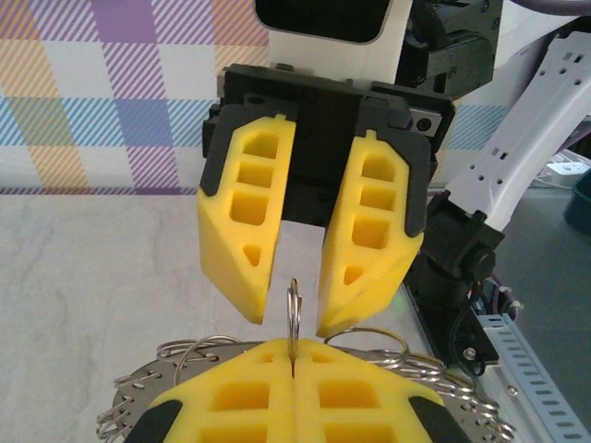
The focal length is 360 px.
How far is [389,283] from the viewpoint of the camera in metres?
0.104

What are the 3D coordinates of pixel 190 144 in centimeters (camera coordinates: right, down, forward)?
(-18.5, -14.5, 67.2)

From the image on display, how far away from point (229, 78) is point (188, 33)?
51.7cm

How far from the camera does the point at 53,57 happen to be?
1.887 feet

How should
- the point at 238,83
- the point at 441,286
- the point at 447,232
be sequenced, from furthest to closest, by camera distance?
the point at 441,286 > the point at 447,232 > the point at 238,83

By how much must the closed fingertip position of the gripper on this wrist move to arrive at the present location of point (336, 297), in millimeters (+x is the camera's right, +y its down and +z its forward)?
(12, -15, 4)

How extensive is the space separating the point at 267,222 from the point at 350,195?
0.088 feet

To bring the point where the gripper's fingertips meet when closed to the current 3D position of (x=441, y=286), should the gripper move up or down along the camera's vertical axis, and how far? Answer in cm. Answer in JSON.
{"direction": "down", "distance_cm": 4.1}

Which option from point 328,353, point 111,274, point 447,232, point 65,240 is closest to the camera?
point 328,353

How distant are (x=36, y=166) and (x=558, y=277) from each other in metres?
0.907

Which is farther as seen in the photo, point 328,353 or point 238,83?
point 238,83

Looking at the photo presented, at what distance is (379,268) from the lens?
0.329ft

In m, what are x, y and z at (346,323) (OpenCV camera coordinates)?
(0.016, 0.028, 0.101)

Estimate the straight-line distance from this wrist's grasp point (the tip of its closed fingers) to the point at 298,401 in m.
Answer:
0.030

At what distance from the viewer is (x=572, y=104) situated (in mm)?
331

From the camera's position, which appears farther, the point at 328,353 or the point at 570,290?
the point at 570,290

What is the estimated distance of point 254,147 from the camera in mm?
121

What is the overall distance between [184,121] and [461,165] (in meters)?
0.547

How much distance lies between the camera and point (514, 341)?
0.436m

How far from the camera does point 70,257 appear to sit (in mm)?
526

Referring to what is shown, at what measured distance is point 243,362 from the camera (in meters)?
0.078

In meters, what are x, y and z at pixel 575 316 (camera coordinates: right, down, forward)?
(0.372, 0.122, 0.468)

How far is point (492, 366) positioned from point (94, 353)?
1.473 ft

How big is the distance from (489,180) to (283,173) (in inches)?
13.09

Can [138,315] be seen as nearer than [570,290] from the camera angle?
Yes

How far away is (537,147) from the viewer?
347mm

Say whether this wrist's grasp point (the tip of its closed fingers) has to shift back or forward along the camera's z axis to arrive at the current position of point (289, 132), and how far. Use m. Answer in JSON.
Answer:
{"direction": "forward", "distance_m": 0.026}
